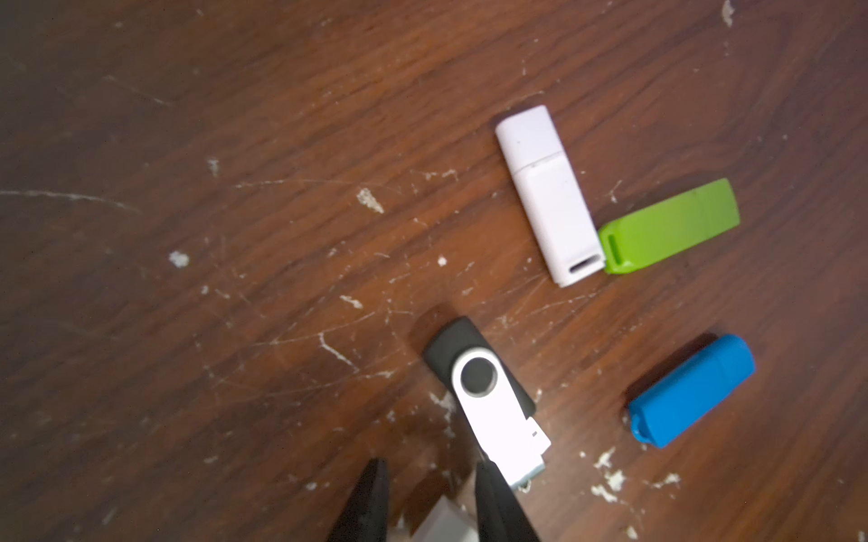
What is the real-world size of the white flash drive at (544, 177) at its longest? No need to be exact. 2 inches
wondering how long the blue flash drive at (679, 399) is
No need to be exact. 2 inches
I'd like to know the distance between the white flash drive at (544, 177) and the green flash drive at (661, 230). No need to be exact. 2 inches
